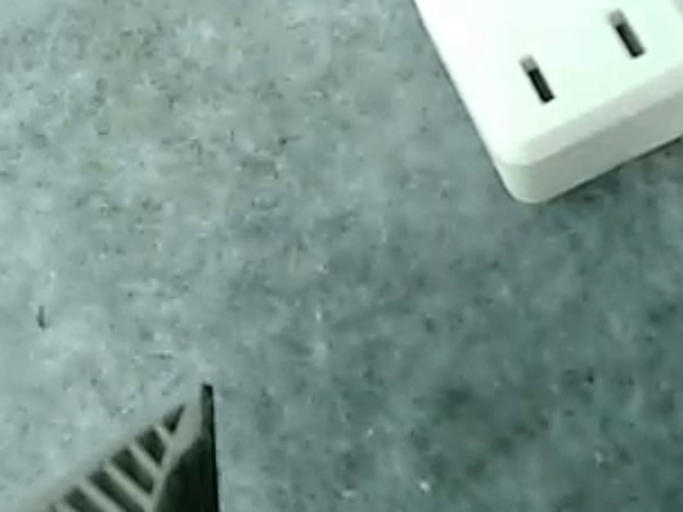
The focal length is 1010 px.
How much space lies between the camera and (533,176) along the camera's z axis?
0.437ft

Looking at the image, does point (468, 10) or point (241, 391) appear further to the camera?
point (241, 391)

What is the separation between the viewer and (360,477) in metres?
0.147

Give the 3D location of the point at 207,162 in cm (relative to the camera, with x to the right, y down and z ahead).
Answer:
(-2.2, -1.5, 16.2)

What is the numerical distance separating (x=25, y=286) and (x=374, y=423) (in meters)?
0.064

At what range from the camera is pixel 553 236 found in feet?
0.475

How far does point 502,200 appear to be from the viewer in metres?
0.148

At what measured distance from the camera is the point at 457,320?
0.147 meters

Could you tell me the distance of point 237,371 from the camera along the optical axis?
0.509ft

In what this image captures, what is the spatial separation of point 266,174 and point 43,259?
0.041 m

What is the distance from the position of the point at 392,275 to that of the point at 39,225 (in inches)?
2.43

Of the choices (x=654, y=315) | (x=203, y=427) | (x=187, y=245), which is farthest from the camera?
(x=187, y=245)

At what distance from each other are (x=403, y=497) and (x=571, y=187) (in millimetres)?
50

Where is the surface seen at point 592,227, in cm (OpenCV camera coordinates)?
(3.5, -0.4, 14.3)

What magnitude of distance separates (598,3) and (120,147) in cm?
8.1

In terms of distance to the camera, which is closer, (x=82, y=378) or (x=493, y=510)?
(x=493, y=510)

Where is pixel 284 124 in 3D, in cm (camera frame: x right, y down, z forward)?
(-0.9, -2.1, 16.0)

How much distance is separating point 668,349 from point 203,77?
0.273 ft

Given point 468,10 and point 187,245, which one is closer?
point 468,10

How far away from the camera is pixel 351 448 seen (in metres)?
0.148

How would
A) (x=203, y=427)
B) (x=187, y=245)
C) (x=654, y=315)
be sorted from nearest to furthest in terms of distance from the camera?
(x=203, y=427), (x=654, y=315), (x=187, y=245)

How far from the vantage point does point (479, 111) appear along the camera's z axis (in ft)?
0.432

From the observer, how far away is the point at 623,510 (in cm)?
13.6
